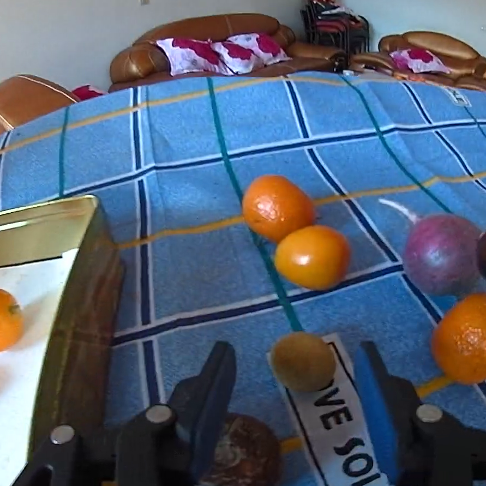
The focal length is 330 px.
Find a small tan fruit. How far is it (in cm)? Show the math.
Position in the image: (301, 360)
Edges: (270, 362), (335, 362)
Apparent size = 335 - 270 = 65 px
True size ~ 2.8 cm
Distance from the camera = focal length * true size / apparent size = 330 * 2.8 / 65 = 14.2 cm
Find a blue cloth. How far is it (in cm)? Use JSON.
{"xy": [359, 141], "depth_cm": 30.5}
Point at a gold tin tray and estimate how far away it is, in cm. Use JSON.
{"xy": [37, 232], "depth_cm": 17.4}
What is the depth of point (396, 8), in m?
2.92
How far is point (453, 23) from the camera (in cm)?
274.1
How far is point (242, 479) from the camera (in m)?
0.09
